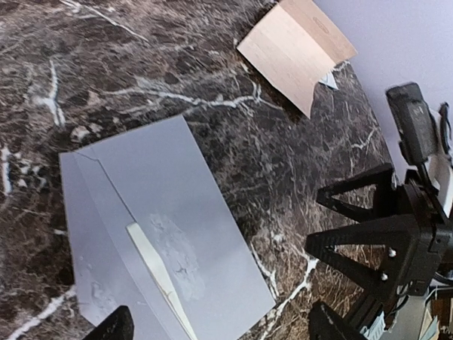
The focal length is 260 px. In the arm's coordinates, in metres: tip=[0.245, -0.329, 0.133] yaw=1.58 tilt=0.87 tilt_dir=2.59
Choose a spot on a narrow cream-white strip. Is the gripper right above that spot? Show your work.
Narrow cream-white strip: at (149, 254)
Spot straight below the gripper: (142, 287)
Gap right in the picture ≈ 0.006 m
Gap up in the picture ≈ 0.027 m
Picture right, in the arm's axes = (cos(yaw), sin(yaw)) = (cos(1.58), sin(1.58)) = (-0.009, 1.000)
Picture up, in the arm's axes = (-sin(yaw), cos(yaw)) = (-1.000, -0.009)
Move = gap right * picture right + gap up * picture up = 0.006 * (-0.009, 1.000) + 0.027 * (-1.000, -0.009) = (-0.027, 0.006) m
Target = tip + move = (0.245, -0.329) + (-0.027, 0.006) = (0.218, -0.323) m
Length of the move = sqrt((-0.027)^2 + 0.006^2) = 0.028 m
Lined up (within 0.02 m)? 0.028 >= 0.02, so no
